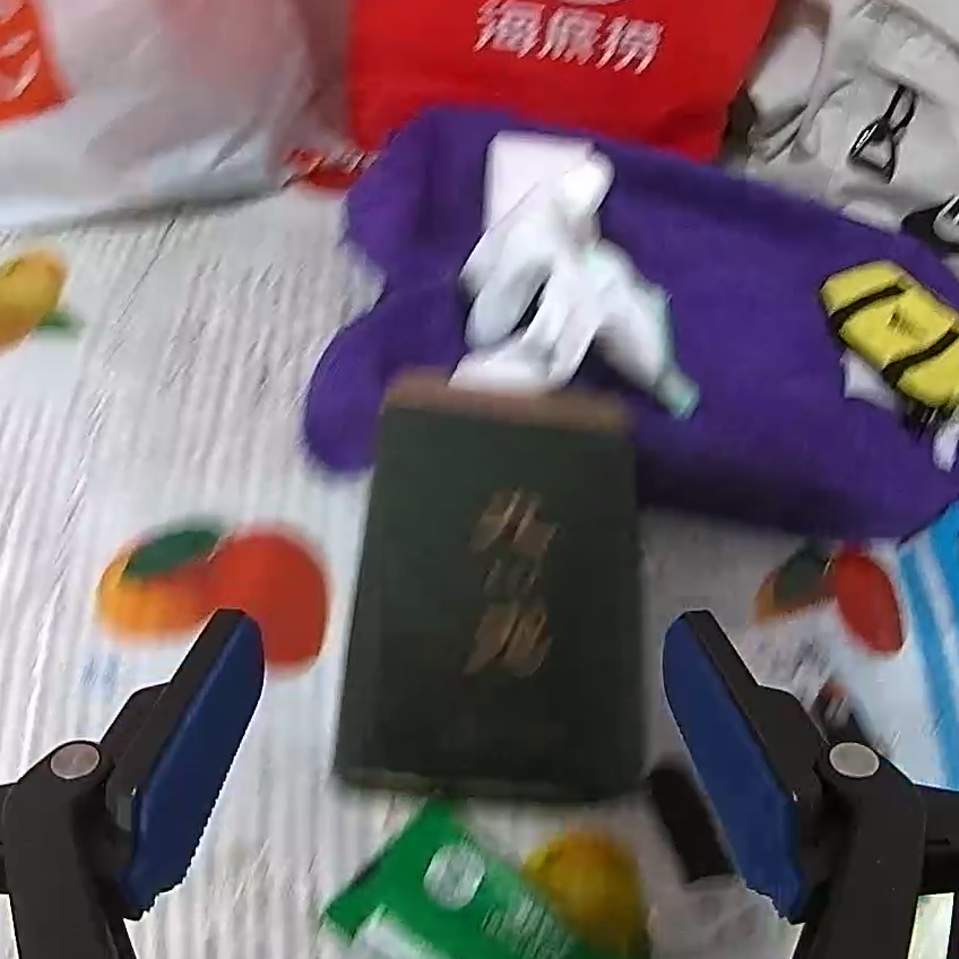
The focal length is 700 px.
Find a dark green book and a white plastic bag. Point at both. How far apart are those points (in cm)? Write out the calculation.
Dark green book: pixel (497, 627), depth ≈ 16.9 cm
White plastic bag: pixel (69, 29), depth ≈ 19.8 cm
Offset in the image plane ≈ 25.6 cm
Depth offset = 19.8 - 16.9 = 2.9 cm
Distance = sqrt(offset in the image plane^2 + depth offset^2) = sqrt(25.6^2 + 2.9^2) = 25.8 cm
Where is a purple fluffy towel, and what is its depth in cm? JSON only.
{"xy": [754, 454], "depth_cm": 24.6}
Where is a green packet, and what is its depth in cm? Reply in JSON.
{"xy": [433, 908], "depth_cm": 17.3}
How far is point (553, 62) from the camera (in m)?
0.327
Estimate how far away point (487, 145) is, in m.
0.339
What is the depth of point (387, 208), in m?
0.292
